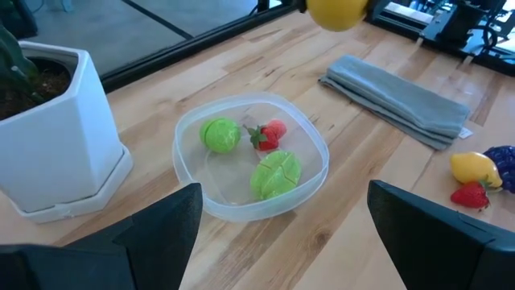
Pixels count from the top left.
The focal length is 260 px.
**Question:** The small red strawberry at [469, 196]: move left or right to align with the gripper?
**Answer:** left

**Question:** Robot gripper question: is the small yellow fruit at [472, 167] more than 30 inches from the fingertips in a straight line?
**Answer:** nope

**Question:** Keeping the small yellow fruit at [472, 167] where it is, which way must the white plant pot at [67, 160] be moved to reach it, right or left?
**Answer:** right

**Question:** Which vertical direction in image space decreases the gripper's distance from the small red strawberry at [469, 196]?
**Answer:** down

